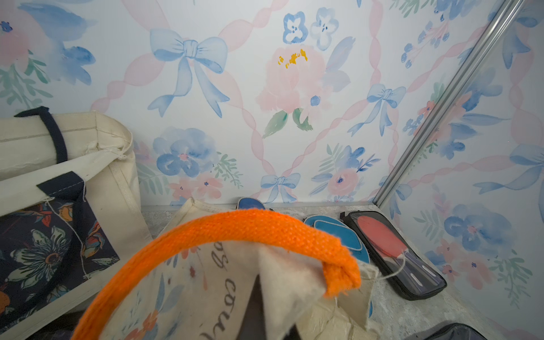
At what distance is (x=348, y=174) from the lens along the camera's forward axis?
72.1 centimetres

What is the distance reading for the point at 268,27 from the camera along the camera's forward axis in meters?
0.399

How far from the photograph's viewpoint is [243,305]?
0.310ft

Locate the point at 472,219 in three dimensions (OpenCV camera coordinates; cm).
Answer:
(62.8, 13.2, 58.5)

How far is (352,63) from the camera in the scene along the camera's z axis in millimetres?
496

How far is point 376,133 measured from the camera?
0.653 m

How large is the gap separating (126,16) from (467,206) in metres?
0.973

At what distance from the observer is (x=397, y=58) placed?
526 millimetres

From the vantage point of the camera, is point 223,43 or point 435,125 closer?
point 223,43

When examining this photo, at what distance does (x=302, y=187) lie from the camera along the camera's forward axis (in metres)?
0.682

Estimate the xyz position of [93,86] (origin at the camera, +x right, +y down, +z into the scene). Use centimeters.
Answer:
(-33.2, -15.6, 36.2)

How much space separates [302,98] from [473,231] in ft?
2.123

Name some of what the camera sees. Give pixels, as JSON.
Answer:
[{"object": "orange handle", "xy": [235, 226]}]

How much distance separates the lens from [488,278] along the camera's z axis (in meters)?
0.548

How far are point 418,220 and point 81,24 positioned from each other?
104.6cm

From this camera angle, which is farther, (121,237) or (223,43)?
(223,43)

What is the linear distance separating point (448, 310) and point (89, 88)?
3.123 ft

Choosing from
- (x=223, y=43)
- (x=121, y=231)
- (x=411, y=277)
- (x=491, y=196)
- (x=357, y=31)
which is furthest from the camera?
(x=491, y=196)
